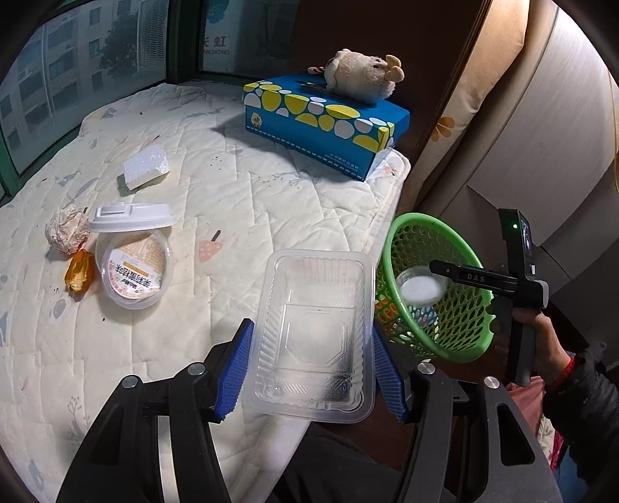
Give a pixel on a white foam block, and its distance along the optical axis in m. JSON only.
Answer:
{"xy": [146, 166], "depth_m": 0.232}

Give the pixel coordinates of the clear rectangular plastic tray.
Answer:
(315, 332)

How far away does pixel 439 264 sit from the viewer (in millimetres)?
282

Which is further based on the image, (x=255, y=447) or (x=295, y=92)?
(x=295, y=92)

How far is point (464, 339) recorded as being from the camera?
1.169 feet

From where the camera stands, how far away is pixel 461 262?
42.1cm

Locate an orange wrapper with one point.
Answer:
[80, 271]

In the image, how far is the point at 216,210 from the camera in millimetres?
243

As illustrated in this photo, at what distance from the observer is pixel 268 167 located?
296mm

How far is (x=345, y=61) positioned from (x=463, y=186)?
548 mm

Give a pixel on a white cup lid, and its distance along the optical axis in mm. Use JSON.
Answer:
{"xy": [132, 218], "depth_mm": 149}

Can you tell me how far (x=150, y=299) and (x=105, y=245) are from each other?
0.081 metres

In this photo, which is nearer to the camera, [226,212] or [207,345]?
[207,345]

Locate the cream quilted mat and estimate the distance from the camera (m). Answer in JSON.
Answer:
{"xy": [217, 193], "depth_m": 0.257}

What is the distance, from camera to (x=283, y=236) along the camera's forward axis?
0.238 m

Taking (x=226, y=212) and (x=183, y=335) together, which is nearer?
(x=183, y=335)

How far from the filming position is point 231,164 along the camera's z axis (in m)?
0.290

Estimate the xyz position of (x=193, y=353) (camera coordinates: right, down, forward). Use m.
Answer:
(-0.091, 0.071, 0.163)

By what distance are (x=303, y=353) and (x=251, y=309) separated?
0.090m

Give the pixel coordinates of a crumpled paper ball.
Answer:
(67,233)

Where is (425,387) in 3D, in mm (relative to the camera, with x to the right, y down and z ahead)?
(40, 42, 66)

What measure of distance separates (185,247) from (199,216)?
4.2cm

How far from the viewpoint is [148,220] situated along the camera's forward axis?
0.518 feet
